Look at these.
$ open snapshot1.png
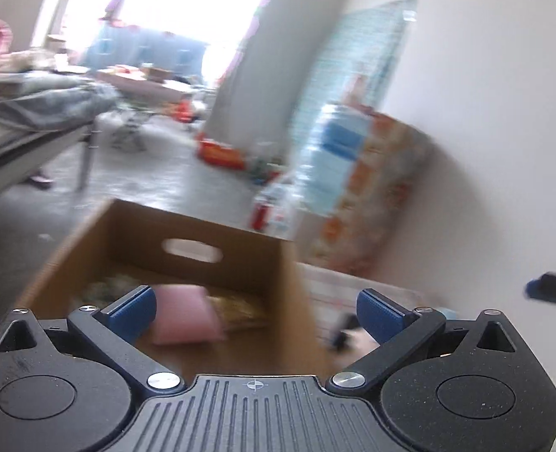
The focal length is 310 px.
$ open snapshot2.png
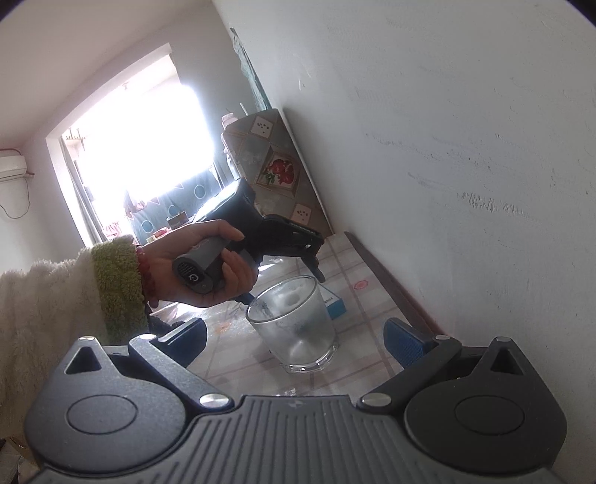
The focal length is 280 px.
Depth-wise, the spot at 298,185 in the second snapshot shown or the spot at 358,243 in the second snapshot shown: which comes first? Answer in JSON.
{"result": "spot at 358,243 in the second snapshot shown"}
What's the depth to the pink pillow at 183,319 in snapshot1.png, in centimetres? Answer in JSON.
{"result_cm": 37.6}
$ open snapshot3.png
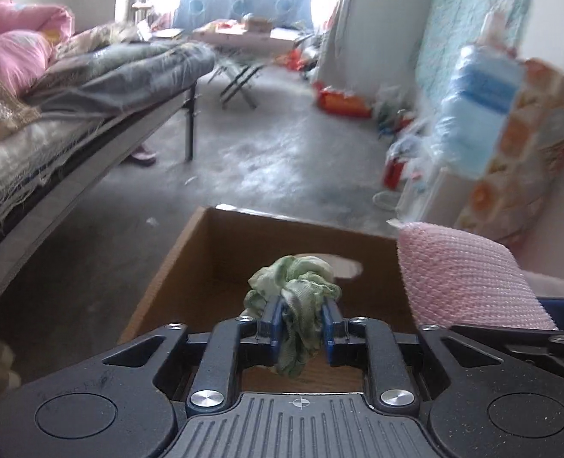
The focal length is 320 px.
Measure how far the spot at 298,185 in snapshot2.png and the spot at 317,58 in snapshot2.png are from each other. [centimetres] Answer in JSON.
{"result_cm": 56.5}
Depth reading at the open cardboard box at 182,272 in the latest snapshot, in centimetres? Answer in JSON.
{"result_cm": 30.2}
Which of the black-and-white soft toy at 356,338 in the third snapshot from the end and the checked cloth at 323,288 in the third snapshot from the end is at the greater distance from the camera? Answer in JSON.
{"result": "checked cloth"}
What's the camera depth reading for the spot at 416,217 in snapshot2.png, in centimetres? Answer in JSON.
{"result_cm": 21.2}
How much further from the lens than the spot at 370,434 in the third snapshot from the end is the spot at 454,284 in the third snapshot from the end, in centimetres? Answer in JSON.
{"result_cm": 65.5}
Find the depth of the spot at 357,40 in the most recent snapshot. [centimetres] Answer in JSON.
{"result_cm": 204.8}
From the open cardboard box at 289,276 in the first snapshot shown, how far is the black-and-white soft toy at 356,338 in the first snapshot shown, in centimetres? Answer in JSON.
{"result_cm": 12.5}
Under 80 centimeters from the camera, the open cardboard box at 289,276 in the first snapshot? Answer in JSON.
{"result": true}
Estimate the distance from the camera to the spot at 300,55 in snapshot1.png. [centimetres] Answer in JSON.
{"result_cm": 229.9}
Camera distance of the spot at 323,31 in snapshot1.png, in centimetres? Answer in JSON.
{"result_cm": 220.6}
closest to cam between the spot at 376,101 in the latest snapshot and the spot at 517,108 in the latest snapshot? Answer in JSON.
{"result": "spot at 517,108 in the latest snapshot"}
